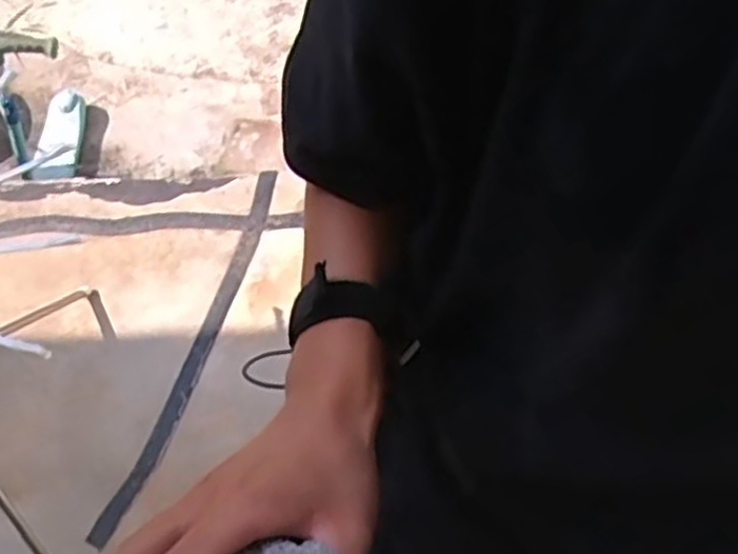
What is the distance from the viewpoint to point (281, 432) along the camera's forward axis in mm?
342

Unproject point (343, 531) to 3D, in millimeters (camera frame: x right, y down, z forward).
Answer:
(-11, 107, 317)

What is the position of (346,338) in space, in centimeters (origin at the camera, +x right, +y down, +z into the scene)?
(-1.1, 3.0, 37.3)

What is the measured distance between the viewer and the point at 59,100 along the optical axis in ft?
8.098

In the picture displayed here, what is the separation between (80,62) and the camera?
2.641 metres

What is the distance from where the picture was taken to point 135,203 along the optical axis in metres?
1.802

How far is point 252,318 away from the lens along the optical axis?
63.78 inches

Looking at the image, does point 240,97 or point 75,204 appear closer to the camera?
point 75,204

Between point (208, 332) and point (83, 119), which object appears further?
point (83, 119)

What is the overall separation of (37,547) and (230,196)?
35.72 inches

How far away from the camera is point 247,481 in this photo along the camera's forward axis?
0.316m

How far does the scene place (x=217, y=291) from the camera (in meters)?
1.657

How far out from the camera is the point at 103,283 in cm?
170.2

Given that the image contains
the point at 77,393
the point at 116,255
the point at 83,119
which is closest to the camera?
the point at 77,393

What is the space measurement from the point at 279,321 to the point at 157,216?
0.433m

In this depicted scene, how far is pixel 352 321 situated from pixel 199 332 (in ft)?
4.211

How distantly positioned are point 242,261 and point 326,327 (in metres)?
1.345

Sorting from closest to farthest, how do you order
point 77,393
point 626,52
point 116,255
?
point 626,52 < point 77,393 < point 116,255

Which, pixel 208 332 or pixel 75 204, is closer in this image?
pixel 208 332

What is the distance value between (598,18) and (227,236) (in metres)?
1.551

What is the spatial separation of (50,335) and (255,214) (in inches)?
21.83

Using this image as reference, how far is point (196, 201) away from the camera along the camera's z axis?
1.799 m

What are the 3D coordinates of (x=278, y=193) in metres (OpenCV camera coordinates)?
(-0.218, -0.199, 1.816)
